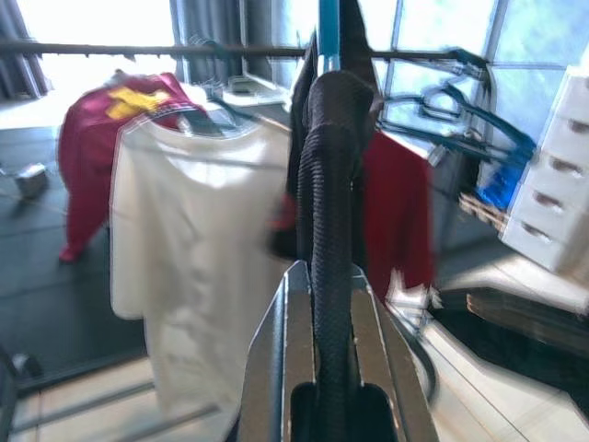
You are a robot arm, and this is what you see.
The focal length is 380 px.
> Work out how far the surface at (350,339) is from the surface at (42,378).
46.1 inches
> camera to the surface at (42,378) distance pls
37.8 inches
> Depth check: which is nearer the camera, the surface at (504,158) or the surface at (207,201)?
the surface at (207,201)
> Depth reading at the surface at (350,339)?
2.9 inches
